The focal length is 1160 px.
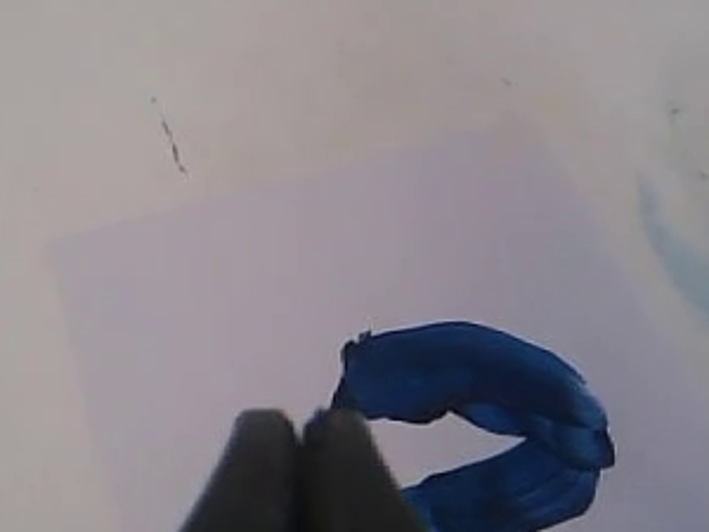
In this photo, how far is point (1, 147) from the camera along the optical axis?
490mm

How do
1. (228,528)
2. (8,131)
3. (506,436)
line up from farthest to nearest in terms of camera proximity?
1. (8,131)
2. (506,436)
3. (228,528)

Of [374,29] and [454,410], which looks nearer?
[454,410]

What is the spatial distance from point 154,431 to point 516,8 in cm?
26.9

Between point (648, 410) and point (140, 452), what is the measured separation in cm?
18.6

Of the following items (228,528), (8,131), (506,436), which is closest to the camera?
(228,528)

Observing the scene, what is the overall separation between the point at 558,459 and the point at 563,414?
1.8 centimetres

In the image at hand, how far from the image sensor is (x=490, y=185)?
1.621ft

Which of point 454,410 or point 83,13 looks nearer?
point 454,410

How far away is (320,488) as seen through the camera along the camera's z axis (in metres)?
0.099

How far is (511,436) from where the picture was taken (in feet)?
1.416

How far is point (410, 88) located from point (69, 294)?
0.178 metres

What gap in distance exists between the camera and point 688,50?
0.544 m

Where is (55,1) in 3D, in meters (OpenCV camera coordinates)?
(-0.142, -0.125, 0.538)

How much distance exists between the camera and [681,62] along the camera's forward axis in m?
0.539

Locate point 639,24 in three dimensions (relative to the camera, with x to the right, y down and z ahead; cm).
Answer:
(13.3, -11.4, 55.1)

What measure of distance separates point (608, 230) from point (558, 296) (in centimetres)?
4.1

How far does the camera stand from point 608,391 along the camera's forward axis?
1.457 feet

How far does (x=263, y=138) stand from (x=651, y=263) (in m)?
0.168

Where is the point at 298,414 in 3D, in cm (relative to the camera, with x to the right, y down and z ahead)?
(-2.0, 5.4, 42.9)

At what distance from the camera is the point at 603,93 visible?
526 mm

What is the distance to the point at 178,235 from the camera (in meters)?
0.470
